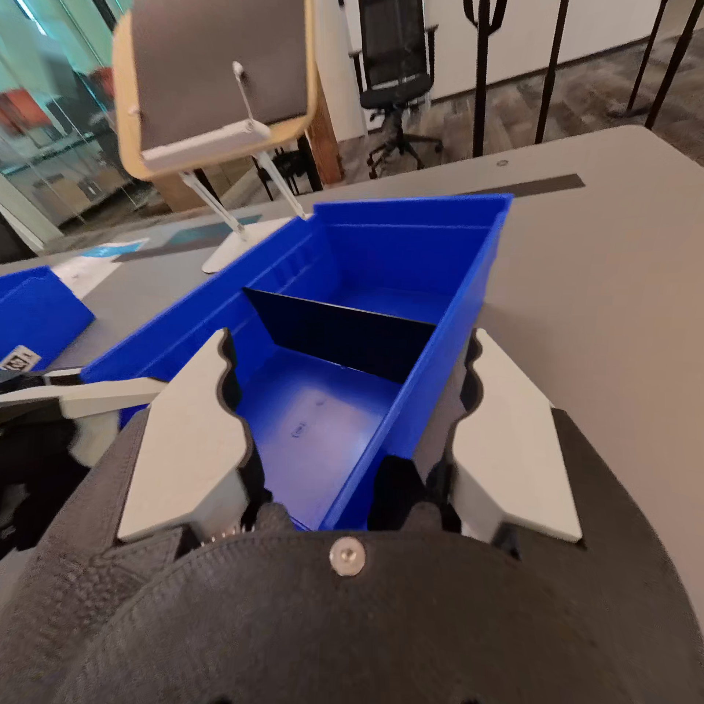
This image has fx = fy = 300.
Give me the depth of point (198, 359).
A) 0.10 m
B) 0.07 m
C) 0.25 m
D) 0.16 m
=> A) 0.10 m
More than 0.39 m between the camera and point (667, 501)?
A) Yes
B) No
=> B) No
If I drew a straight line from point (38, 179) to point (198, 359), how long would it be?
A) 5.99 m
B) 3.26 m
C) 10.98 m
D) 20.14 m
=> A) 5.99 m
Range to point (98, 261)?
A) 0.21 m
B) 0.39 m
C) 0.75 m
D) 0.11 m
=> C) 0.75 m
